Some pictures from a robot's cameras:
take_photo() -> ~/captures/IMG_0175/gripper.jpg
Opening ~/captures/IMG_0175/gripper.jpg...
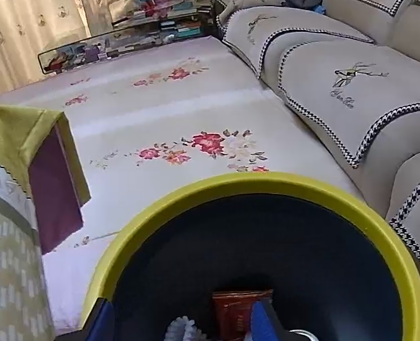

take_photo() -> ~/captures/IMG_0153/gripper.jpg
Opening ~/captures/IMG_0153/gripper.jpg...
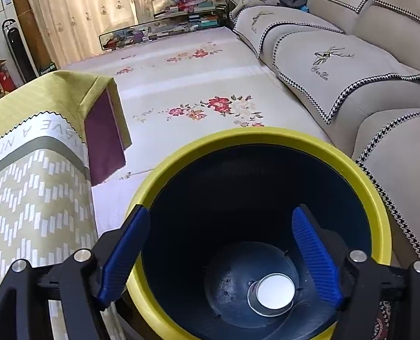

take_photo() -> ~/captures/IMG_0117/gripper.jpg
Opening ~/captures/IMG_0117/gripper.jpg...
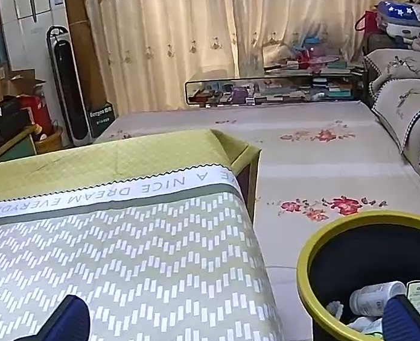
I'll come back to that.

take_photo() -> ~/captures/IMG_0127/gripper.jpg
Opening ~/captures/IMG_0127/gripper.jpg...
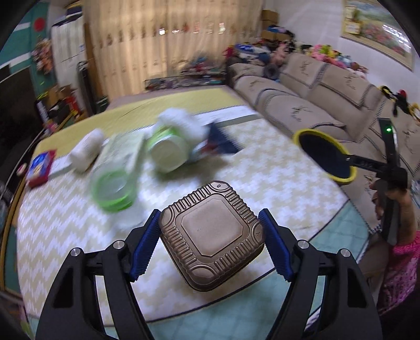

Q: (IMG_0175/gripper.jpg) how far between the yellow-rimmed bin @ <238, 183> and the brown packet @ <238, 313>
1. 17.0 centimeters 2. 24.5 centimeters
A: 1
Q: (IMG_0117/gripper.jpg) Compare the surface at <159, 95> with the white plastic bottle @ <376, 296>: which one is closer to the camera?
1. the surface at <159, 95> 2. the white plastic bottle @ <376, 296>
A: 2
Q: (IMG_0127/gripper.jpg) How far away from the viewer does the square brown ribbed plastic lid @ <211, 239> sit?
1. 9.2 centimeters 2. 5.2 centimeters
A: 1
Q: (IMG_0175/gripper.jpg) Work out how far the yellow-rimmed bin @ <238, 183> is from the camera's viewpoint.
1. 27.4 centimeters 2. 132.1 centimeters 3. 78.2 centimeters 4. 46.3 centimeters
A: 1
